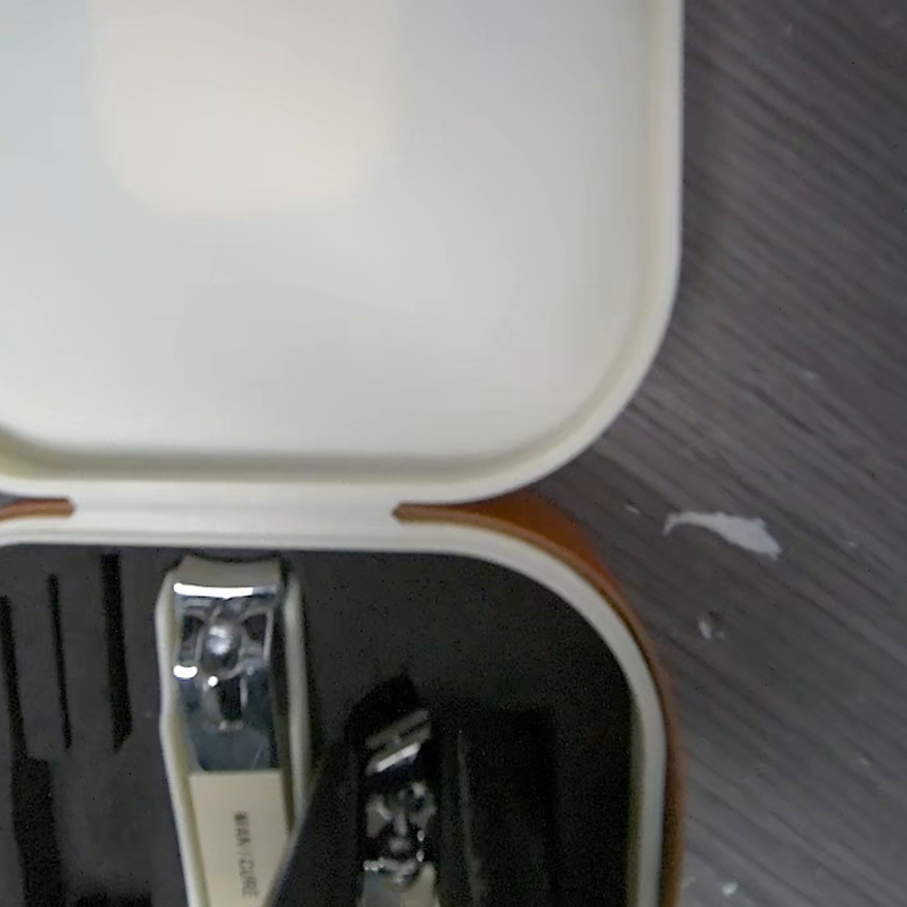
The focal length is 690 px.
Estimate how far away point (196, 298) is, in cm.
9.5
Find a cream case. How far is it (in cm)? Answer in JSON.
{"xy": [252, 31], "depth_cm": 8.9}
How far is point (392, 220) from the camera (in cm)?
9.1
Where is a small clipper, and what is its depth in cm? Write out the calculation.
Position in the image: (231, 598)
Edge pixels: (186, 772), (289, 770)
Size in pixels = sqrt((289 - 186)^2 + (772 - 770)^2) = 103 px
True size: about 1.5 cm
Distance = focal length * true size / size in pixels = 690 * 1.5 / 103 = 10.0 cm
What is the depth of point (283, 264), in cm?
9.3
